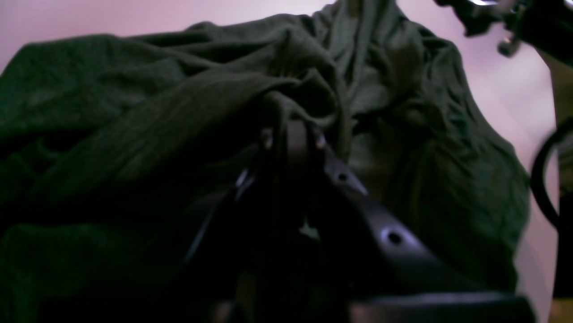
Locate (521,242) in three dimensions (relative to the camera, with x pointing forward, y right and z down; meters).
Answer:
(0.259, 0.250, 0.085)

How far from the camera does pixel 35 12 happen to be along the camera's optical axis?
0.149 metres

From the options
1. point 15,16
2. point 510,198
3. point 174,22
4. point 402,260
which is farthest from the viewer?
point 510,198

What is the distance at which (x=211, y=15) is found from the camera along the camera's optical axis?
0.714ft

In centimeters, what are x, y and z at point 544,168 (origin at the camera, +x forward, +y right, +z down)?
(38.2, 40.5, 0.6)

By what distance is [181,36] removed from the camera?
17.3cm

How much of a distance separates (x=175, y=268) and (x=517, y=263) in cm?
31.9

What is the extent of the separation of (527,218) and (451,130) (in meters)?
0.139

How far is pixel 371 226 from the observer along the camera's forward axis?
0.065 metres

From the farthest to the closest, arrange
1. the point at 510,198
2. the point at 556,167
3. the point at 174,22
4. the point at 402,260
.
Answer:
the point at 556,167 > the point at 510,198 > the point at 174,22 > the point at 402,260

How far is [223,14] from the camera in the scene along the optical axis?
0.734 ft

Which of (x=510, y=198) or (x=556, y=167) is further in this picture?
(x=556, y=167)

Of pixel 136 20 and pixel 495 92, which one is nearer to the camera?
pixel 136 20

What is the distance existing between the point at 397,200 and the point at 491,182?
155 mm

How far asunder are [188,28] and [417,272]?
0.223m

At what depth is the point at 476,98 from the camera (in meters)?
0.387

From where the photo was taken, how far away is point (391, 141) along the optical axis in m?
0.236

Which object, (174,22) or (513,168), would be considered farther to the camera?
(513,168)

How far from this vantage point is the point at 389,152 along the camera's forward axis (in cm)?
23.1

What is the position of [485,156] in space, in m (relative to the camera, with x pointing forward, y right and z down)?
(0.298, 0.240, -0.009)

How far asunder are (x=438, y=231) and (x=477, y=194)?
0.280 feet

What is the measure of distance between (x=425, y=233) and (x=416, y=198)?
0.030m

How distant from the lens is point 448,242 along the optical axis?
20.9 centimetres
